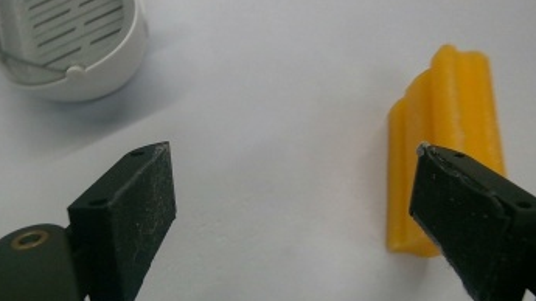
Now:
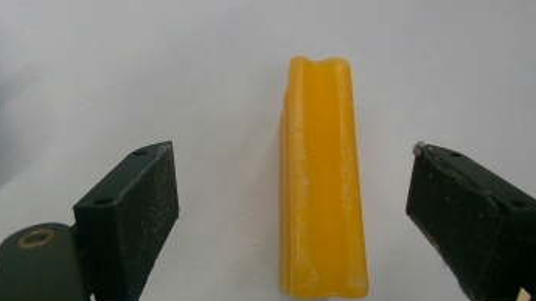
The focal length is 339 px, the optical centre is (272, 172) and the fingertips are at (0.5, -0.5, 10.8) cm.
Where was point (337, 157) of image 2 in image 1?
[484, 138]
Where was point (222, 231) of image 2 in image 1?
[336, 192]
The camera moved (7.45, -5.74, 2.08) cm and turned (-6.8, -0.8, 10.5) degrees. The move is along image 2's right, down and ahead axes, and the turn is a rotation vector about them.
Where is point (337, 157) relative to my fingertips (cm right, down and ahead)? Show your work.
Match in image 1: (484, 138)
Lens distortion: small
Without the rotation = (484, 138) rotated by (6.8, 0.8, -10.5) degrees = (482, 56)
Parallax in x = 482 - 337 = 145 px
Pixels from centre = 482 - 272 = 210 px
Depth = (focal length * move right - pixels from centre * move ahead) / parallax = (339 * 7.45 - 210 * 2.08) / 145 = (2525.55 - 436.8) / 145 = 2088.75 / 145 = 14.4 cm
Right of the camera = (x - centre x) * depth / focal length = (337 - 272) * 14.4 / 339 = 2.8 cm
Down from the camera = (y - centre y) * depth / focal length = (157 - 172) * 14.4 / 339 = -0.6 cm
Offset = (right, down, depth) - fingertips = (2.8, -0.6, 14.4) - (0.5, -0.5, 10.8) = (2.3, -0.1, 3.6) cm
Between the fingers? no
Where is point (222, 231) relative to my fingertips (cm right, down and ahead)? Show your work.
Match in image 1: (336, 192)
Lens distortion: small
Without the rotation = (336, 192) rotated by (6.8, 0.8, -10.5) degrees = (340, 139)
Parallax in x = 340 - 222 = 118 px
Pixels from centre = 340 - 272 = 68 px
Depth = (focal length * move right - pixels from centre * move ahead) / parallax = (339 * 7.45 - 68 * 2.08) / 118 = (2525.55 - 141.44) / 118 = 2384.11 / 118 = 20.2 cm
Right of the camera = (x - centre x) * depth / focal length = (222 - 272) * 20.2 / 339 = -3.0 cm
Down from the camera = (y - centre y) * depth / focal length = (231 - 172) * 20.2 / 339 = 3.5 cm
Offset = (right, down, depth) - fingertips = (-3.0, 3.5, 20.2) - (0.5, -0.5, 10.8) = (-3.5, 4.0, 9.4) cm
Between the fingers? no
